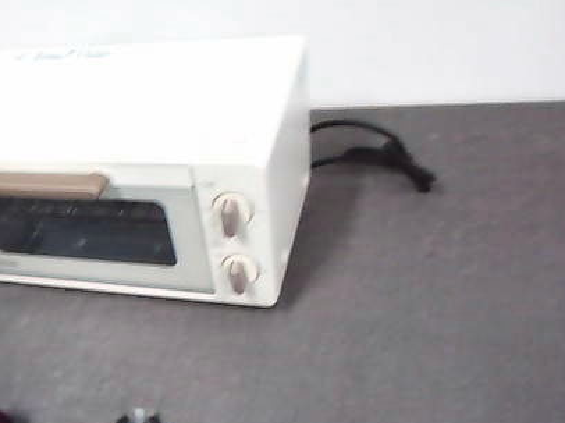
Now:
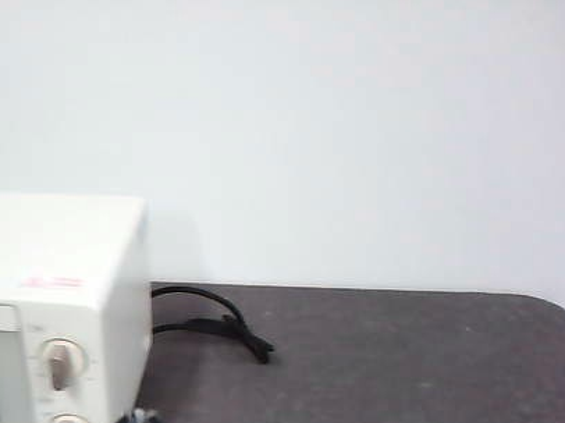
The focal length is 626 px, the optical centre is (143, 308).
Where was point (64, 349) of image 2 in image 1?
[233, 203]
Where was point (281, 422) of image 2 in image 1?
[438, 250]
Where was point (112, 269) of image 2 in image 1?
[274, 123]
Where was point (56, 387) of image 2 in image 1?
[227, 234]
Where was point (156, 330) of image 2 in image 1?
[315, 165]
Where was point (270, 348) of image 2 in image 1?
[431, 177]
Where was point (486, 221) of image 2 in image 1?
out of view
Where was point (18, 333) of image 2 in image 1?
[193, 189]
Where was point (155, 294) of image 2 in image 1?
[314, 129]
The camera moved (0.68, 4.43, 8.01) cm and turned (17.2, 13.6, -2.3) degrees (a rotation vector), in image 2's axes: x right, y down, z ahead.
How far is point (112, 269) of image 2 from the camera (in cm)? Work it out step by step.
In image 1: (274, 123)
Lens distortion: small
Corrected for the turn = (274, 123) rotated by (-17.2, -13.6, 2.3) degrees = (124, 321)
Parallax in y = 321 − 269 = 52 px
Pixels from centre = 321 − 308 = 13 px
Depth = (focal length × move down − pixels from centre × move ahead) ÷ parallax = (626 × 4.43 − 13 × 8.01) ÷ 52 = (2773.18 − 104.13) ÷ 52 = 2669.05 ÷ 52 = 51.3 cm
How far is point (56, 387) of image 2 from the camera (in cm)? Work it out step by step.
In image 1: (227, 234)
Lens distortion: small
Corrected for the turn = (227, 234) rotated by (-17.2, -13.6, 2.3) degrees = (76, 425)
Parallax in y = 425 − 387 = 38 px
Pixels from centre = 425 − 308 = 117 px
Depth = (focal length × move down − pixels from centre × move ahead) ÷ parallax = (626 × 4.43 − 117 × 8.01) ÷ 38 = (2773.18 − 937.17) ÷ 38 = 1836.01 ÷ 38 = 48.3 cm
